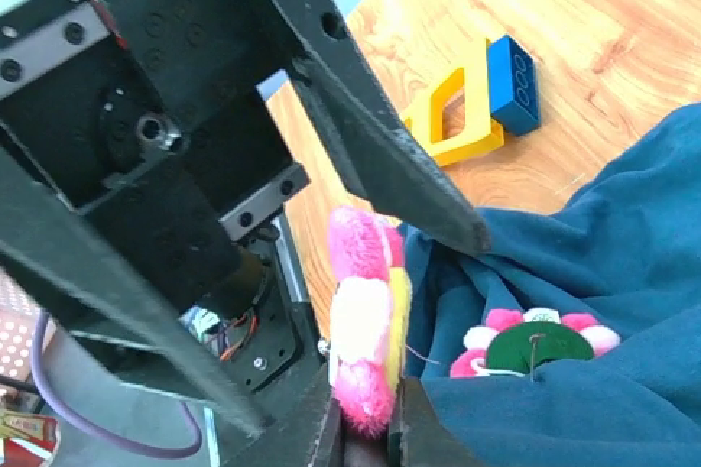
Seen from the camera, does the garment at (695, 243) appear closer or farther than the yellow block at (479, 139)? Closer
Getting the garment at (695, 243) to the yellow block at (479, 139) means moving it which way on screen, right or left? Left
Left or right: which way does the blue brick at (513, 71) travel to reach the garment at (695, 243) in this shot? Right
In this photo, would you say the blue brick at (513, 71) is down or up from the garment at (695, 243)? Up
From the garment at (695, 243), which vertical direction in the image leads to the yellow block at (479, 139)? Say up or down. Up
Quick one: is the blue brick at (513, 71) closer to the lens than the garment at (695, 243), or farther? Farther
